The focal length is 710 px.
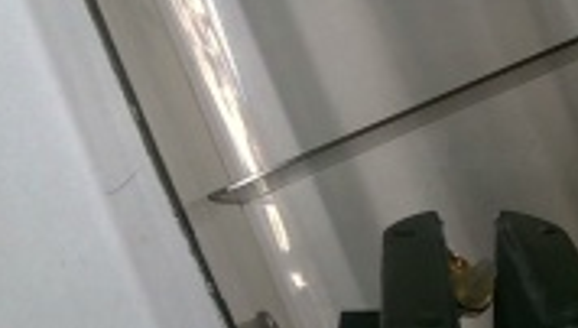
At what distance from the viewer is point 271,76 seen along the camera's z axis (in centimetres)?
15.1

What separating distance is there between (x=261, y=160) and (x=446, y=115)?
0.130 ft

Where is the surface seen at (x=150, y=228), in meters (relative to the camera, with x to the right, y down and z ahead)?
(-0.028, 0.014, 0.152)

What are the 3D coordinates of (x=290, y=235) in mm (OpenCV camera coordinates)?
(1, 15, 148)

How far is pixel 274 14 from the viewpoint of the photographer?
0.498 feet

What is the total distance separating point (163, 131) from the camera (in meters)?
0.154

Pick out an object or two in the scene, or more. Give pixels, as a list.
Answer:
- small brass nut [469, 280]

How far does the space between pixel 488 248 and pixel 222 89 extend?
64 millimetres

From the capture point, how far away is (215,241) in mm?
150

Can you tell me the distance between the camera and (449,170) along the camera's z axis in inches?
5.67

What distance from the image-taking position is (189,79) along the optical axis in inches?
6.04

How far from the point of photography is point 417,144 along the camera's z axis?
0.145 meters

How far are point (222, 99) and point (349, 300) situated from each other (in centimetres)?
4.9

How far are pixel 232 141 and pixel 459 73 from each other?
0.162 feet

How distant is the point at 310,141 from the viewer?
149 mm
